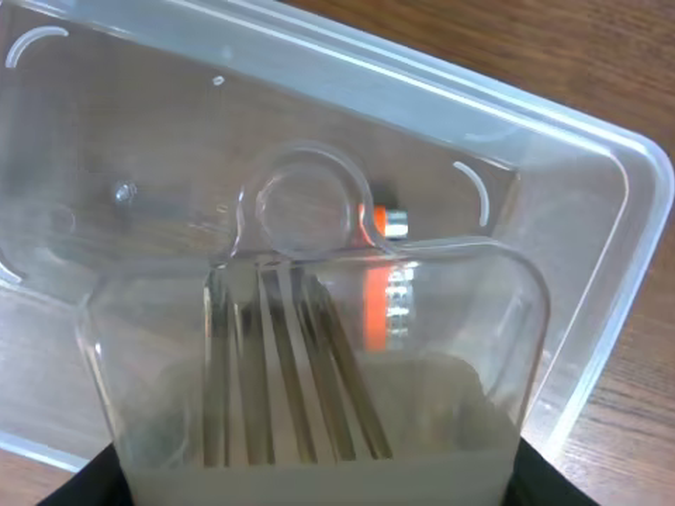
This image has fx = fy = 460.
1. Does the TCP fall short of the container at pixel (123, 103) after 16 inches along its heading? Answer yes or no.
No
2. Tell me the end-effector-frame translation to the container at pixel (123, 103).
10.5 centimetres to the left / 4.2 centimetres up / 18.6 centimetres forward
